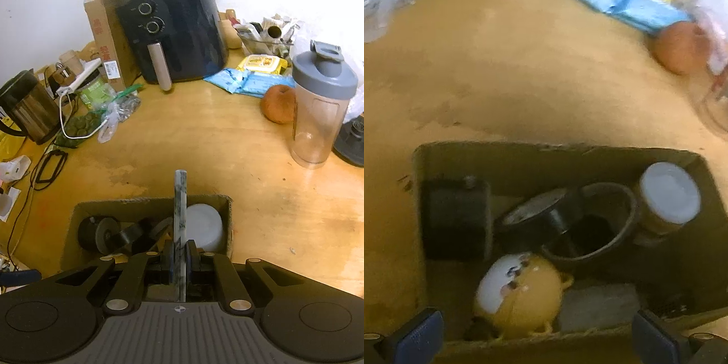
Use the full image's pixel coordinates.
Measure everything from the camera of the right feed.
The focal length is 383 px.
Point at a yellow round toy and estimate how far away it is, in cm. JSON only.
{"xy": [521, 292], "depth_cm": 23.7}
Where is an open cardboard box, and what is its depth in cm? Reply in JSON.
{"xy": [557, 156], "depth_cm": 28.0}
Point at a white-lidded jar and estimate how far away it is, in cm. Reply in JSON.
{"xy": [669, 195], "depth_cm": 28.9}
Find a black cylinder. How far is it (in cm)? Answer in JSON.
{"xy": [454, 221], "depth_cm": 24.2}
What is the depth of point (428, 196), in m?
0.24
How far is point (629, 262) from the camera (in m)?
0.32
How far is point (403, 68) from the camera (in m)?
0.36
